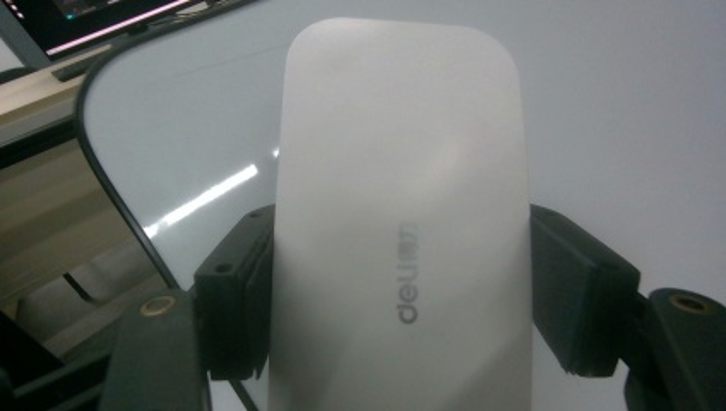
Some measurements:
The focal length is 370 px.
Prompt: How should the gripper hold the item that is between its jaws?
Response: Firmly and evenly by its sides.

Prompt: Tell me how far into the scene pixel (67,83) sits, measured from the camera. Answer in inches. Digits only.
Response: 43.5

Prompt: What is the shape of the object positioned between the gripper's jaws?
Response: It is a rectangle with rounded corners.

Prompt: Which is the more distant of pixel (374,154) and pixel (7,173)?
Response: pixel (7,173)

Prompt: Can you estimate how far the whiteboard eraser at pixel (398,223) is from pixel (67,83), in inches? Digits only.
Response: 55.3

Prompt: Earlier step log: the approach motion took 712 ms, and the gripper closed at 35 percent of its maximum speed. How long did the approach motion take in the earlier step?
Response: 712 ms.

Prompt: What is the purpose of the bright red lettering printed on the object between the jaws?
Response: The lettering on the object is grey rather than bright red, and it reads "deli".

